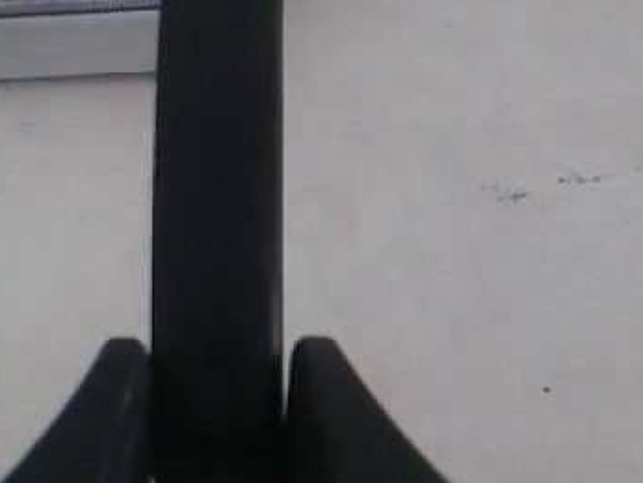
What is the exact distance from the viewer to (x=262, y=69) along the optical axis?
110mm

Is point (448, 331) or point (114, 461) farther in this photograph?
point (448, 331)

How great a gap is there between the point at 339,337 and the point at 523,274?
0.044m

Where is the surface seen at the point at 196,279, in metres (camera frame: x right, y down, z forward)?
(-0.015, 0.004, 0.106)

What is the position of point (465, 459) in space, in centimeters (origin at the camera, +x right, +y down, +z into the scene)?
(3.0, 4.6, 20.8)

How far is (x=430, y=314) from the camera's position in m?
0.214

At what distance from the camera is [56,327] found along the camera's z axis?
21.3 centimetres

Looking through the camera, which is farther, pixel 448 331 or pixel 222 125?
pixel 448 331

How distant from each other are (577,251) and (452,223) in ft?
0.090

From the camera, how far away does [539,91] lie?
222 mm

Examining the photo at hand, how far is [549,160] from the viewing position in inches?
8.64

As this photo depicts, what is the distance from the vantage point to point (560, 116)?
22.1 centimetres

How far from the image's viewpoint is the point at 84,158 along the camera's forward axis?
0.220 meters

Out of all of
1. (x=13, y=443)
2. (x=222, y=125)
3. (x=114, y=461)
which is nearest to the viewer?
(x=114, y=461)

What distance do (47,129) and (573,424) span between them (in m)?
0.138

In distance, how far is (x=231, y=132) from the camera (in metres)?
0.108
